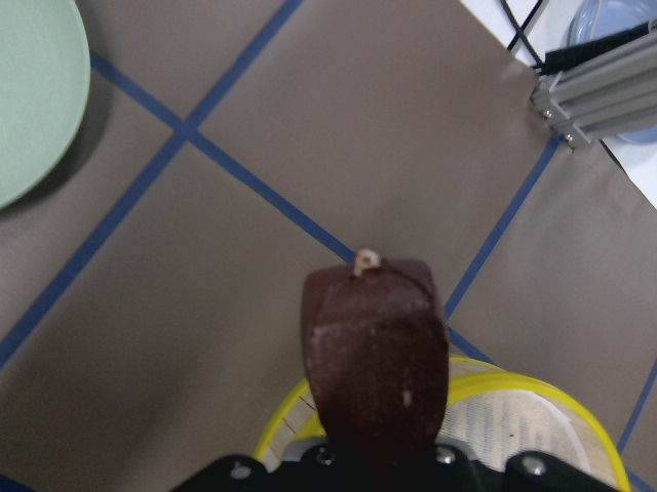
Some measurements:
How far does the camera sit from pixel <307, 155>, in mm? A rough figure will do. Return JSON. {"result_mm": 352}
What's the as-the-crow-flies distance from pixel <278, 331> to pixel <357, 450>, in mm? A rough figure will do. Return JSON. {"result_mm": 227}
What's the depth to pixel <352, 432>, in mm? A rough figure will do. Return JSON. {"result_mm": 119}
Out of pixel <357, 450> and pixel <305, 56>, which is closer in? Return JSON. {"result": "pixel <357, 450>"}
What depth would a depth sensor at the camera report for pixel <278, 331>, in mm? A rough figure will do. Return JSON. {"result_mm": 342}
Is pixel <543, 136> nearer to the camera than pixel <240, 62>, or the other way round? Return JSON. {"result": "pixel <240, 62>"}
